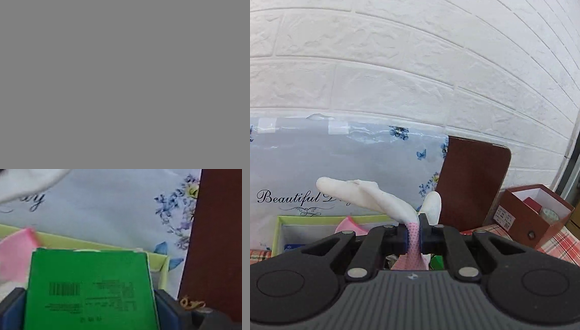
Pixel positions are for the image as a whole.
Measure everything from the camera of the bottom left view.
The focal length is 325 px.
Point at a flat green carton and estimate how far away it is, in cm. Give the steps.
Position in the image: (90, 308)
Opposite edges: (25, 311), (156, 311)
Apparent size = 156 - 25 = 131 px
True size ≈ 5.2 cm
Depth = focal length × true size / apparent size = 325 × 5.2 / 131 = 12.9 cm
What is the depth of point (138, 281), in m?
0.136
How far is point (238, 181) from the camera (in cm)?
28.8
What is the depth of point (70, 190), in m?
0.330
